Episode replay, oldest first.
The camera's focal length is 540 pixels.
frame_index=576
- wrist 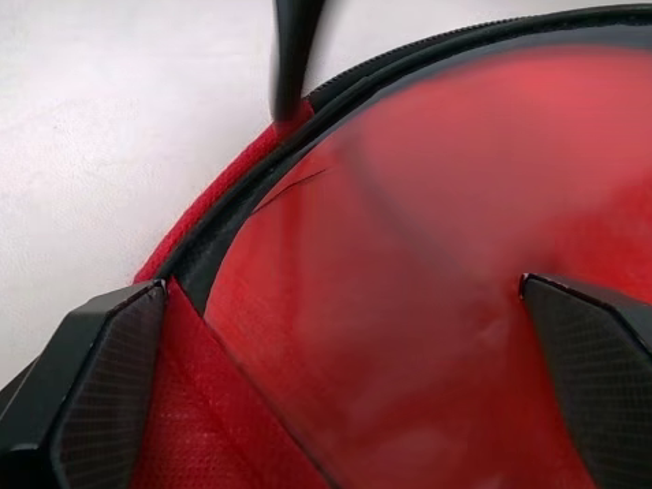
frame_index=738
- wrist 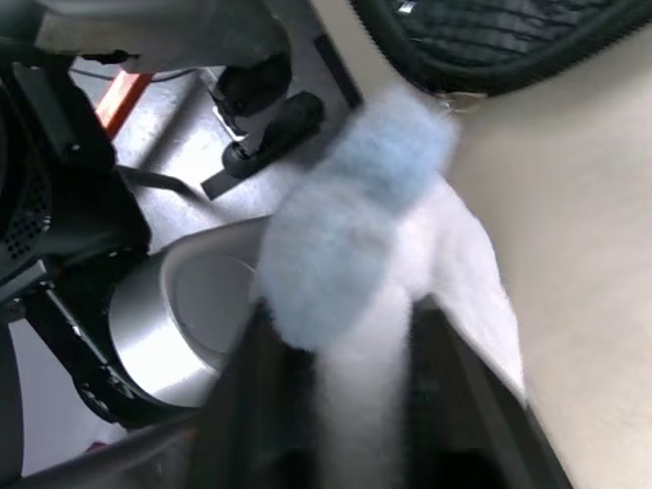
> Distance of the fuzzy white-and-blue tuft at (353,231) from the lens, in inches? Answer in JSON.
{"result_in": 3.0}
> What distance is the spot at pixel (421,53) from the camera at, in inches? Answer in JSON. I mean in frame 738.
{"result_in": 8.6}
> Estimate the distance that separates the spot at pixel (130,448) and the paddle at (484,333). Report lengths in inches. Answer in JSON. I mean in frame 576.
{"result_in": 2.6}
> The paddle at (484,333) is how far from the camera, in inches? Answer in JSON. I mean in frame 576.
{"result_in": 4.1}
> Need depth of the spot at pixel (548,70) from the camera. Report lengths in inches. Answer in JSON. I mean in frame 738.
{"result_in": 8.3}
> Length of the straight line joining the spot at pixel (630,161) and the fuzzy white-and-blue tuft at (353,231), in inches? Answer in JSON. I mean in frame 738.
{"result_in": 7.4}
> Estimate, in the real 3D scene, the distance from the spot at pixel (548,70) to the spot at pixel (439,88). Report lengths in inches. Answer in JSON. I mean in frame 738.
{"result_in": 1.6}
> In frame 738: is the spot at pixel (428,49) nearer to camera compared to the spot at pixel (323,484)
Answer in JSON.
{"result": false}
